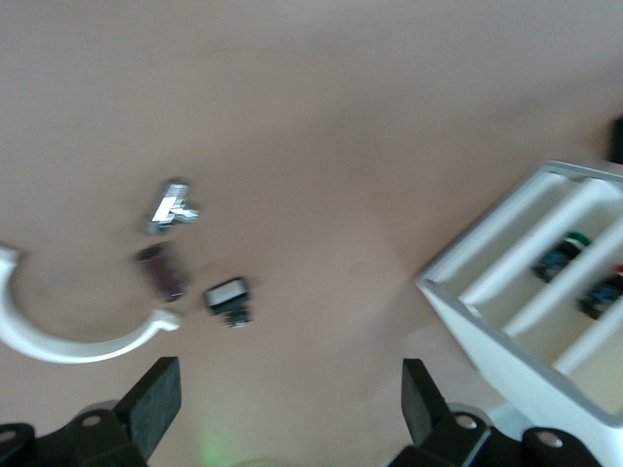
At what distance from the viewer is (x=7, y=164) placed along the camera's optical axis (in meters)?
0.334

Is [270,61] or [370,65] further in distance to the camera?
[370,65]

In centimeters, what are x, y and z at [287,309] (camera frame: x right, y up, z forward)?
(-3.7, -9.9, 51.8)

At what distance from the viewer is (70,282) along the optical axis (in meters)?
0.396

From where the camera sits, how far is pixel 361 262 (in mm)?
533

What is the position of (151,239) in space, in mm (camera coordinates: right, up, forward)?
(-177, -2, 408)

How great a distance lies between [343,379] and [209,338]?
0.248 meters

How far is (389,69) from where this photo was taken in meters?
0.430

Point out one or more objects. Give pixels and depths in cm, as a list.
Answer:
- white curved clip [69,350]: 41.3 cm

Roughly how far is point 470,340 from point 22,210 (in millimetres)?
565

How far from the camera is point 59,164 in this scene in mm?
348

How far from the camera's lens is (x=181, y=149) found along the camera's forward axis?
15.06 inches

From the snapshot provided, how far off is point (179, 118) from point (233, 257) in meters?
0.169

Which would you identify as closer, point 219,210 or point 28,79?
point 28,79

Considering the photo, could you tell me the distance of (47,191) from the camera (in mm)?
353

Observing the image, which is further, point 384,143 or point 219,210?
point 384,143

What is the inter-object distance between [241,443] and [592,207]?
0.633 metres

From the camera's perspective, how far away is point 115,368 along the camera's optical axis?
0.457 metres
